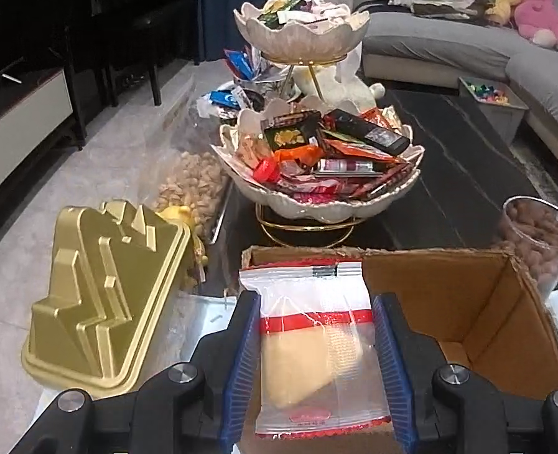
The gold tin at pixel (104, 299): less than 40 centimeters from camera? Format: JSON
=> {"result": true}
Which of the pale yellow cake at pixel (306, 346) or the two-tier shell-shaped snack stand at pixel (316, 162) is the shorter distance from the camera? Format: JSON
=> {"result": "pale yellow cake"}
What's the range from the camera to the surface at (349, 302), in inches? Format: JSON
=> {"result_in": 4.7}
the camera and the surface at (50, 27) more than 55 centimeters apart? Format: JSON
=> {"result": true}
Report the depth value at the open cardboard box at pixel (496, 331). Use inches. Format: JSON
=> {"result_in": 12.3}
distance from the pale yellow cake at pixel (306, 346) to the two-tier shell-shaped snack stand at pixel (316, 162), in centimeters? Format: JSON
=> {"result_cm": 38.0}
